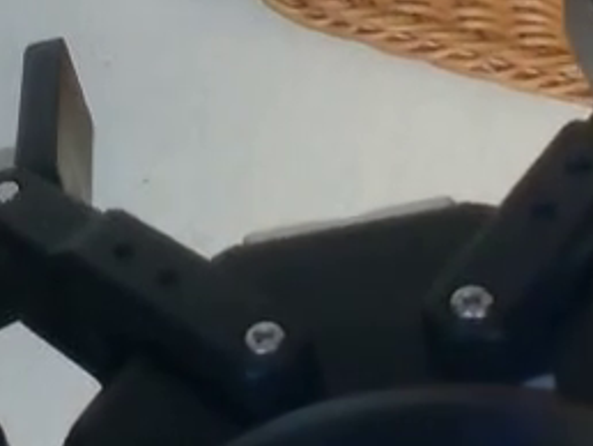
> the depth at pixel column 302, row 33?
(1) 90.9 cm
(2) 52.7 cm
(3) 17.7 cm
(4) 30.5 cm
2
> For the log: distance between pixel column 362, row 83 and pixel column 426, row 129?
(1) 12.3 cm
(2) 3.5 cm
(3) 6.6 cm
2
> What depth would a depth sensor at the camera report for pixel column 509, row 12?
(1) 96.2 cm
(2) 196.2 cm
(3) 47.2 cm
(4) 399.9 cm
3
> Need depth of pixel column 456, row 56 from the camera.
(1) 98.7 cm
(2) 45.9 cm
2
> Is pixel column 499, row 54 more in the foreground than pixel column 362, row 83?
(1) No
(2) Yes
2
